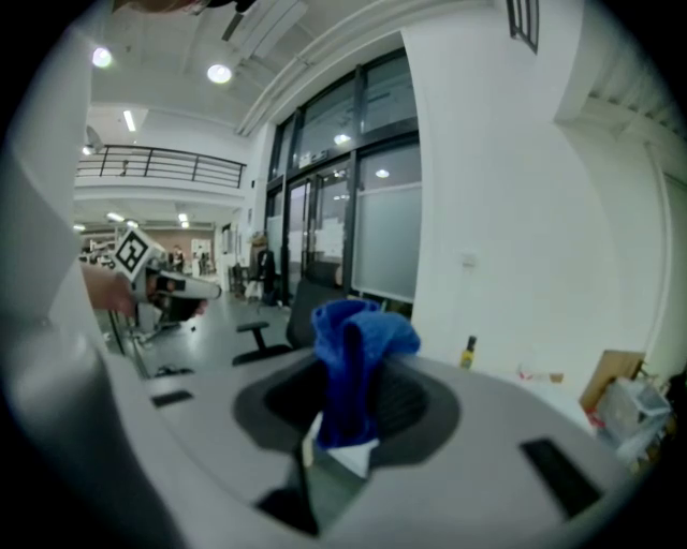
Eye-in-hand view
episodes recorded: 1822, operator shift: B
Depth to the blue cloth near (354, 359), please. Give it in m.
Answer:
0.09m
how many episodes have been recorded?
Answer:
1822 episodes
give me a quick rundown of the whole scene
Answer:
It's a fisheye view of a bright indoor workspace with white walls, tall dark-framed windows and a railed upper level. A blue cloth is in front of the camera, with a black office chair behind it. On the left a hand is by a device with a black-and-white marker, and on the right there's a yellow bottle and some clutter, including a clear plastic container.
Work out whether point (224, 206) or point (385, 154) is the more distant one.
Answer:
Point (224, 206)
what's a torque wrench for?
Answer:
It tightens a fastener to a set torque so it isn't left loose or overtightened.
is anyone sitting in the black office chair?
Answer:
No, the chair is empty.
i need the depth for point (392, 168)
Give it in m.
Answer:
1.69m
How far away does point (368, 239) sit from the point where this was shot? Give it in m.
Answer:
1.95m
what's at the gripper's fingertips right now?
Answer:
A bunched-up blue cloth is at the fingertips.
